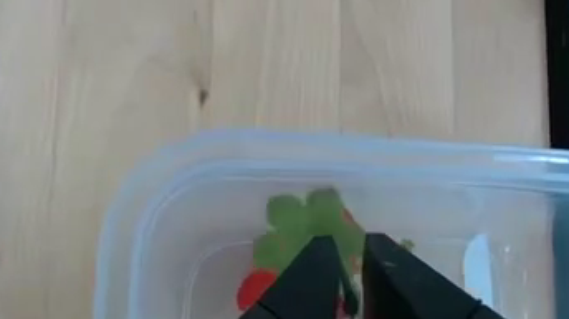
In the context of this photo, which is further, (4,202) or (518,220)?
(518,220)

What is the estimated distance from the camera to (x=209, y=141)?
0.11 meters

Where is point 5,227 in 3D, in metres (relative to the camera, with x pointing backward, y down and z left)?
(-0.157, 0.020, 0.082)

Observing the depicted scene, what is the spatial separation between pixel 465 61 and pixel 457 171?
99 mm

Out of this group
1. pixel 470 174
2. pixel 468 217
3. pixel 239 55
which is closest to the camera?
pixel 470 174

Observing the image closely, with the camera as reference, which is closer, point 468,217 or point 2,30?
point 2,30

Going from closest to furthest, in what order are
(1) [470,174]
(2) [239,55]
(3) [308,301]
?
(3) [308,301] < (1) [470,174] < (2) [239,55]

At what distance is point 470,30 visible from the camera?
0.21 metres

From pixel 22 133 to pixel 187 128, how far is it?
0.05 m

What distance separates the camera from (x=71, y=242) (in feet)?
0.53

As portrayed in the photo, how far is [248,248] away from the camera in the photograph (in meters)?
0.18

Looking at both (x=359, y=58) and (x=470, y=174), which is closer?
(x=470, y=174)

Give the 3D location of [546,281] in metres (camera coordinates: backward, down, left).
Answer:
(-0.213, 0.049, -0.105)

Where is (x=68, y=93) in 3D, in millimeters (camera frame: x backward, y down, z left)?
(-166, -20, 67)

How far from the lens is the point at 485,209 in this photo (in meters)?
0.21

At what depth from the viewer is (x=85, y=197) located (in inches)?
6.46

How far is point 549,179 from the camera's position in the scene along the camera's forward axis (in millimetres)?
138

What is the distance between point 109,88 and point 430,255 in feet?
0.42

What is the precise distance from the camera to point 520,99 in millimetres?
218

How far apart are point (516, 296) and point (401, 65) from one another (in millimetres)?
101

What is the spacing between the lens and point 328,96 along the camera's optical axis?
19.2 centimetres

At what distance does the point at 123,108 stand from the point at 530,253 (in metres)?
0.16

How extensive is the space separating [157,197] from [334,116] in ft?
0.32
